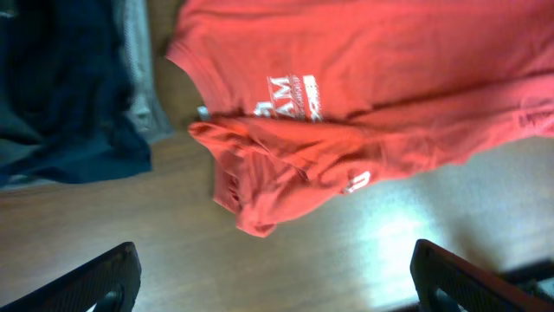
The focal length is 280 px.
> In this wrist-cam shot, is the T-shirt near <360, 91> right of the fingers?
yes
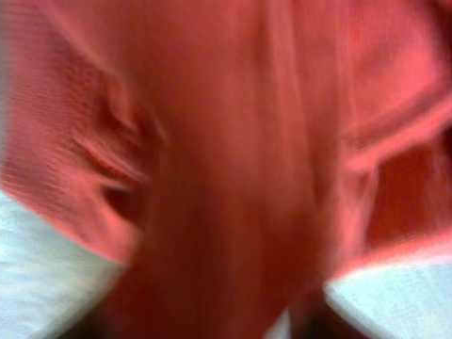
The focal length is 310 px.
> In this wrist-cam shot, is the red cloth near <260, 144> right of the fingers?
yes
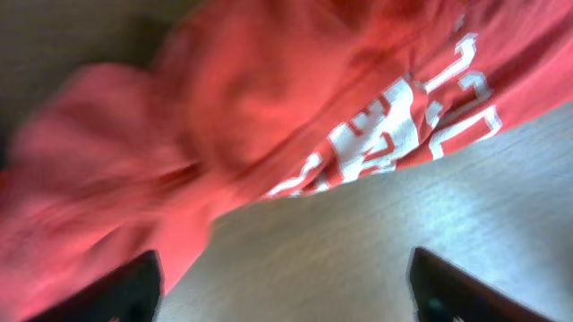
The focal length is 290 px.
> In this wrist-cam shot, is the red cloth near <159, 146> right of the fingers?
no
